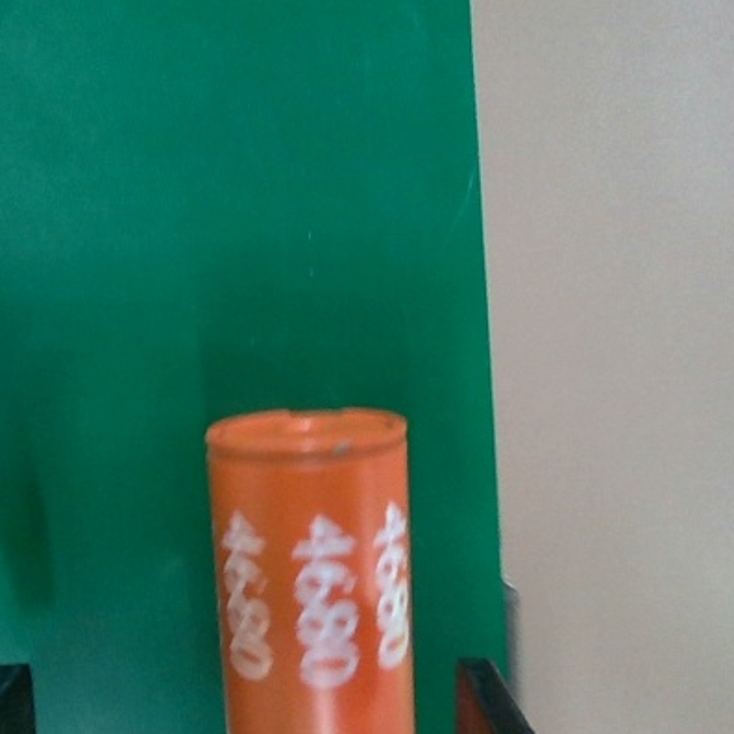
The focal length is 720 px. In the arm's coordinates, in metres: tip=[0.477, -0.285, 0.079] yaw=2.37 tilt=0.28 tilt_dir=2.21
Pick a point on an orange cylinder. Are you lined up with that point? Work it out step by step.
Orange cylinder: pixel (313, 609)
Going straight down, the gripper lands at: (249, 678)
Gap right in the picture ≈ 0.009 m
Gap up in the picture ≈ 0.024 m
Picture right, in the arm's axes = (cos(yaw), sin(yaw)) = (cos(2.37), sin(2.37)) = (-0.717, 0.697)
Picture up, in the arm's axes = (-sin(yaw), cos(yaw)) = (-0.697, -0.717)
Move = gap right × picture right + gap up × picture up = 0.009 × (-0.717, 0.697) + 0.024 × (-0.697, -0.717) = (-0.023, -0.011) m
Goal = tip + move = (0.477, -0.285) + (-0.023, -0.011) = (0.454, -0.296) m
Length of the move = √((-0.023)² + (-0.011)²) = 0.025 m
Lined up (within 0.02 m)? 0.025 ≥ 0.02, so no
